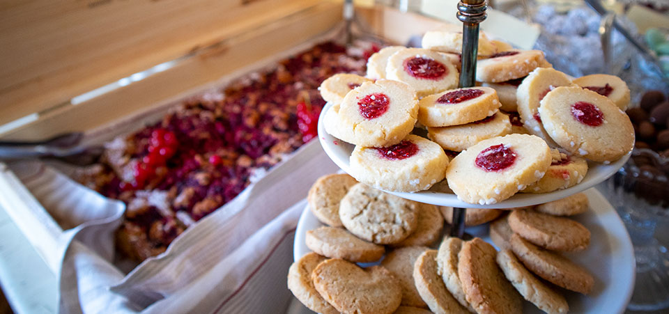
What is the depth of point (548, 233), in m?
0.369
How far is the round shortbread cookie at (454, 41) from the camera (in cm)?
34.8
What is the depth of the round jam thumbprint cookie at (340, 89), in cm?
36.0
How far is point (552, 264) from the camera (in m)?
0.344
